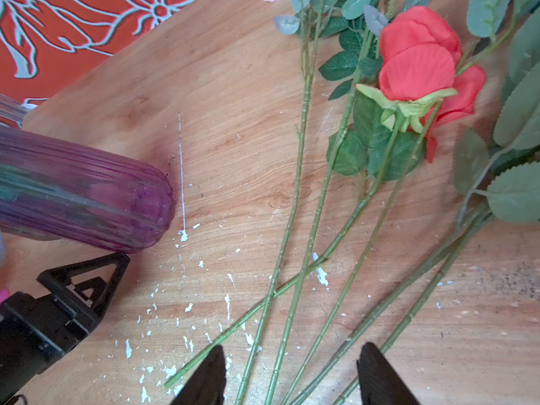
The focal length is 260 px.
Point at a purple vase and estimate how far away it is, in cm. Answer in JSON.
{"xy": [34, 185], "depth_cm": 23.8}
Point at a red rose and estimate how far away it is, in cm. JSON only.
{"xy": [419, 42], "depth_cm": 18.4}
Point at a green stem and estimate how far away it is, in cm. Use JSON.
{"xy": [414, 151], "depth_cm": 18.9}
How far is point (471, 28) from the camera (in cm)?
17.2
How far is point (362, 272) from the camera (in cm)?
21.1
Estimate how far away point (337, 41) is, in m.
0.273
